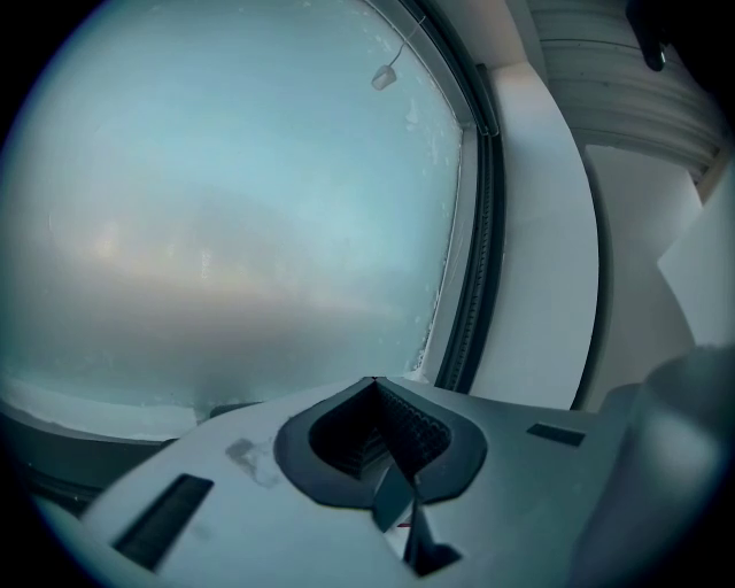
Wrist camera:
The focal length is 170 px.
the point at (x=525, y=319) z-depth: 0.33 metres
spatial distance the point at (x=346, y=277) to the point at (x=340, y=377): 0.13 metres
larger camera distance the point at (x=400, y=422) or the point at (x=410, y=176): the point at (x=410, y=176)
